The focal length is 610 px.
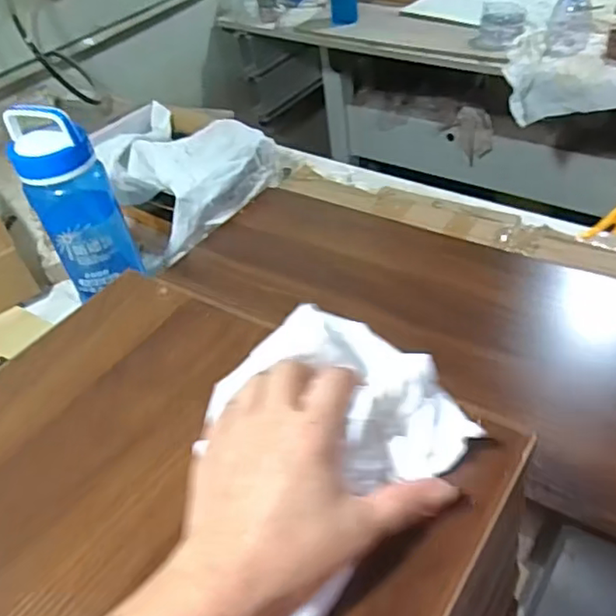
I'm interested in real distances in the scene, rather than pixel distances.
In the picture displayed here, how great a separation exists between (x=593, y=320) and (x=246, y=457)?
62.7 centimetres

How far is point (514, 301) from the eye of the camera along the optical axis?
31.65 inches

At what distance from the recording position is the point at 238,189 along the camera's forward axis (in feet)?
3.385

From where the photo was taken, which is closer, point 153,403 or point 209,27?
point 153,403

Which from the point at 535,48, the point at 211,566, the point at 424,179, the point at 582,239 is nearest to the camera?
the point at 211,566

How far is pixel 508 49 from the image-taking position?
1370mm

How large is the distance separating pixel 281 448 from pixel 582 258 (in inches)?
27.55

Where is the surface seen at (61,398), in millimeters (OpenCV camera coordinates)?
(-170, 63, 435)

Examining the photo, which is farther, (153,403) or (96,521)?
(153,403)

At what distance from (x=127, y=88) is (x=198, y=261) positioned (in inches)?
34.20

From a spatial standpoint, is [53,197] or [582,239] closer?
[53,197]

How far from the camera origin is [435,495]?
30.6 centimetres

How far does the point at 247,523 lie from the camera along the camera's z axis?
0.896 feet

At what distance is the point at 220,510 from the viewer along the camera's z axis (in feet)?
0.934

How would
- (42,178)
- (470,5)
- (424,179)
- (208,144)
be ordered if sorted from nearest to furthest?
(42,178) < (208,144) < (470,5) < (424,179)

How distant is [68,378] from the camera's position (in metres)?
0.448

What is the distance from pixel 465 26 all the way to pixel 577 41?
0.917 feet

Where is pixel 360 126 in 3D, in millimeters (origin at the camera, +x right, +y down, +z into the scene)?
(189, -641, 2159)

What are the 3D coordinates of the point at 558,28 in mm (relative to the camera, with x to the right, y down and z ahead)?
(580, -647, 1382)

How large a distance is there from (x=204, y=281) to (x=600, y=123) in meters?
1.340

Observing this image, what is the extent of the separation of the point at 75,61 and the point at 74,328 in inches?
46.98

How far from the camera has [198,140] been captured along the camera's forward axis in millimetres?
1041

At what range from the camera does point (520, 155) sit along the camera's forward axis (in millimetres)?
1836
